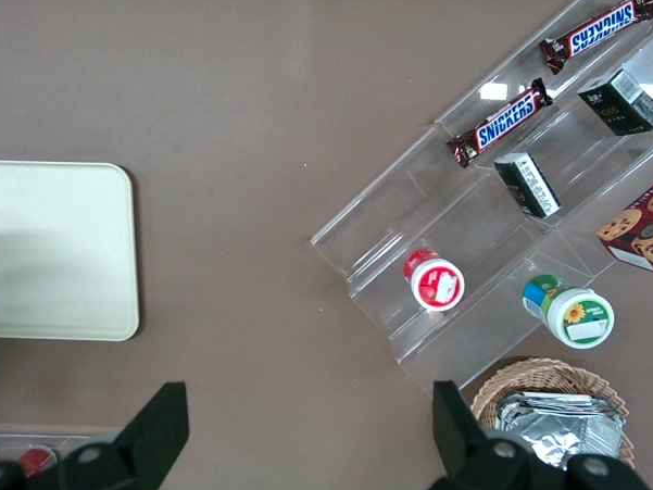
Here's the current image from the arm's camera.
What's the straight distance from the point at (386, 336) over to the point at (598, 328)? Report lengths in centimeters. Digits only. Answer: 30.8
What's the straight distance from the point at (374, 342) over to the point at (562, 396)? Report lengths in centimeters. Digits only. Answer: 26.6
What's the camera's distance to the point at (386, 336)? Report lengths in centimeters. Digits only. Answer: 63.1
In this picture, how far from the camera is the point at (598, 328)? Report lengths in centimeters. Digits only. Answer: 36.6
Give the depth of the point at (66, 245) relative to the camera. Report lengths in centimeters. Digits only. Answer: 63.4
